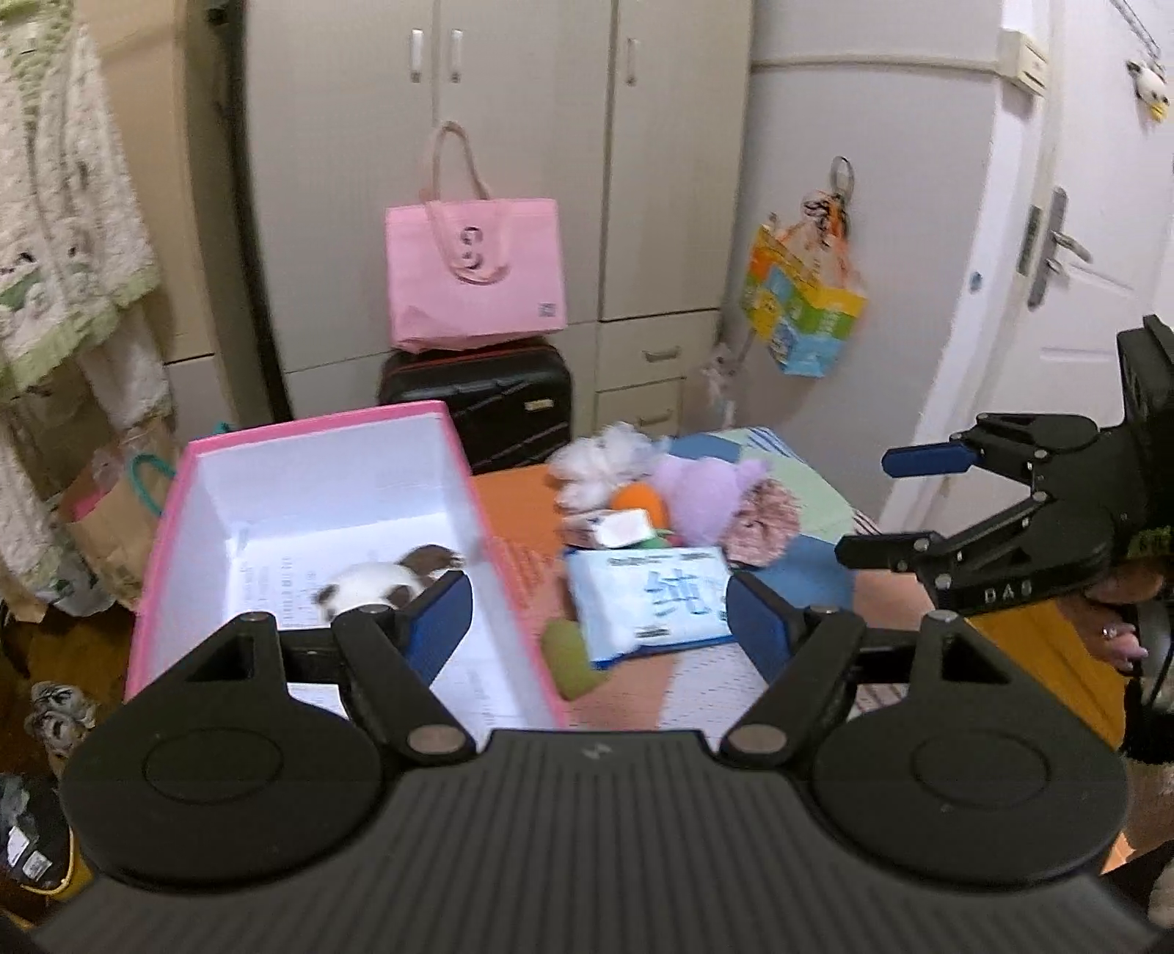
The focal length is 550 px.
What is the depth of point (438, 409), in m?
0.402
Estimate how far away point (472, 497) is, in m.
0.321
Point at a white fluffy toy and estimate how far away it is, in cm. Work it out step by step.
Location: (593, 468)
Edge pixels: (559, 492), (649, 438)
Span in the image = √((649 - 559)² + (492 - 438)²) = 105 px
True span ≈ 9.1 cm
Distance from the camera = focal length · true span / span in the image = 550 · 9.1 / 105 = 47.7 cm
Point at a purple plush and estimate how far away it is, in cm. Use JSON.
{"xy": [703, 492], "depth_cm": 42.9}
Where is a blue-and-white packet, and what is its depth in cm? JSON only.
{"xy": [637, 601], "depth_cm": 34.6}
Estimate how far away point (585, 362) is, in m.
1.298
